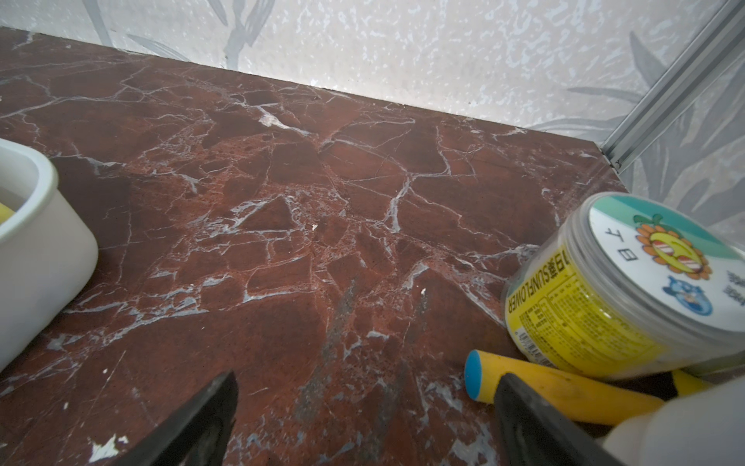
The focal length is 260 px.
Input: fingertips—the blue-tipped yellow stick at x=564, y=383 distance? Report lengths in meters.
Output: About 0.124 m
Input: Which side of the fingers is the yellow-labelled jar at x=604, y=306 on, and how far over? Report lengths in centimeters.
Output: 11.7 cm right
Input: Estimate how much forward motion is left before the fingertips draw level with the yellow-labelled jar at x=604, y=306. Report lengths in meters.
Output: About 0.038 m
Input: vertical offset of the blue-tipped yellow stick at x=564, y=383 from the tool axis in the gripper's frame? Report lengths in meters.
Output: 0.046 m down
